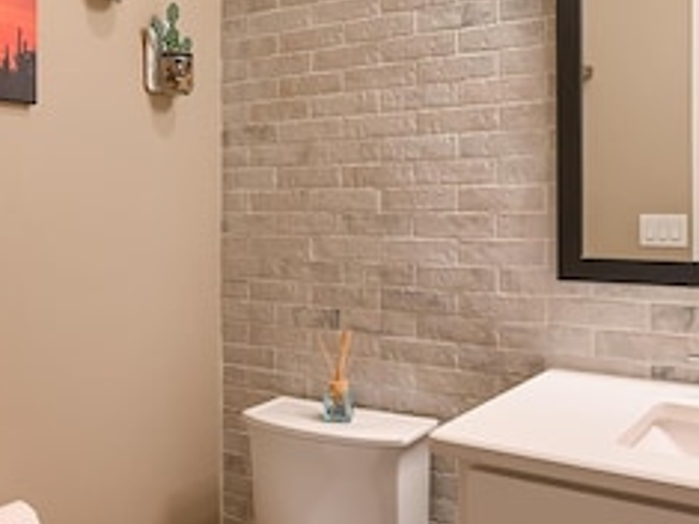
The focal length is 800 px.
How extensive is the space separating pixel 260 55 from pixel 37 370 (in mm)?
1000

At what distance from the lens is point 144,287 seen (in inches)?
80.9

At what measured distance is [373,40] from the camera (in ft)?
6.46

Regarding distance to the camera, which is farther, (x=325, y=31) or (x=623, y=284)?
(x=325, y=31)

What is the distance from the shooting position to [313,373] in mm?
2147

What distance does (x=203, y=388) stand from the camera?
227 cm

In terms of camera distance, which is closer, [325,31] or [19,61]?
[19,61]

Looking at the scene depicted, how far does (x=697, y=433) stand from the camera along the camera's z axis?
148cm

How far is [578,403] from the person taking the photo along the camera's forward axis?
153 centimetres

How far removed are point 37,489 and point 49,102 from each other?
2.81 feet

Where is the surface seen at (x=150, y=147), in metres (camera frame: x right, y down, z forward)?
(-0.51, -0.30, 2.05)

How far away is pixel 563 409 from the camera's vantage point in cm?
148

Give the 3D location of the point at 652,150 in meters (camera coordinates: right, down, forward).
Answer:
(0.63, -0.24, 1.67)

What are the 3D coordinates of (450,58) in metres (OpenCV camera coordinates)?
(0.24, -0.48, 1.87)

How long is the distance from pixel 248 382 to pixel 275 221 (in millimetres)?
459

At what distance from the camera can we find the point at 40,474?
1810 mm

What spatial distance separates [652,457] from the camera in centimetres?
121

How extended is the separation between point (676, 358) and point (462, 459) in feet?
2.01

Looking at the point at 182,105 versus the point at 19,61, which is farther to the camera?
the point at 182,105

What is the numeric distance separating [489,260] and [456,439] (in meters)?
0.64

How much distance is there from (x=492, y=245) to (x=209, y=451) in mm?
1020
